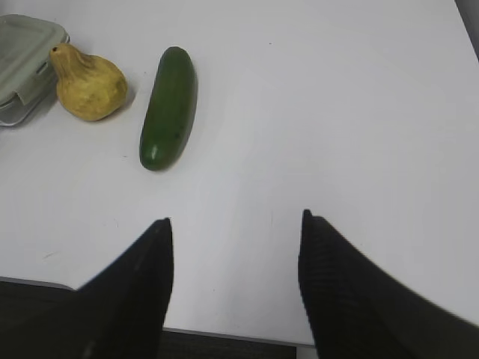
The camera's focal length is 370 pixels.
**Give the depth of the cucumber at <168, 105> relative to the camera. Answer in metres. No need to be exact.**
About 0.40 m.

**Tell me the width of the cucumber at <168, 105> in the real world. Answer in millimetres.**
Something like 53 mm.

